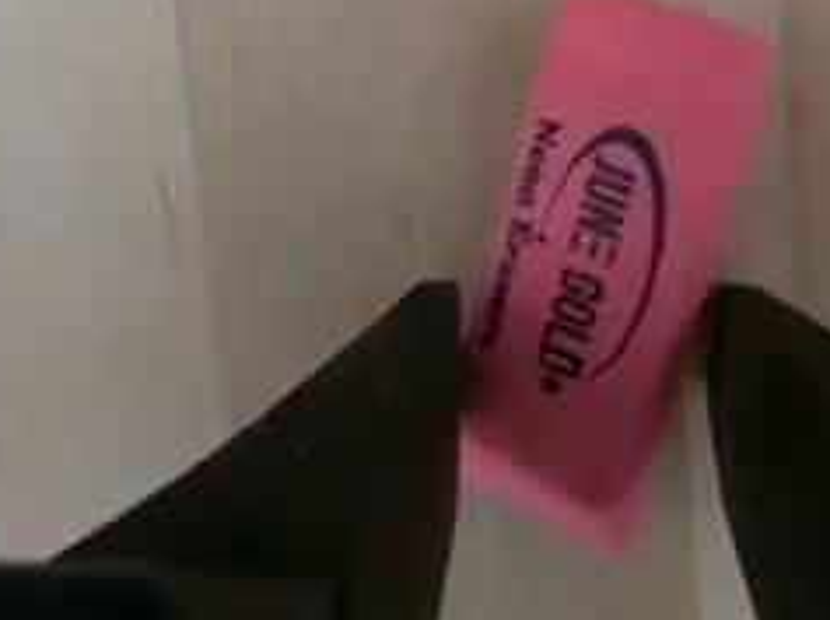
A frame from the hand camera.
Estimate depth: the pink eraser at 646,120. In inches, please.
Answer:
Somewhere near 3.6 in.
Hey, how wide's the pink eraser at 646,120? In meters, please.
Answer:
0.018 m
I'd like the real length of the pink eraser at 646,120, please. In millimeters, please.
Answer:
45 mm end to end.
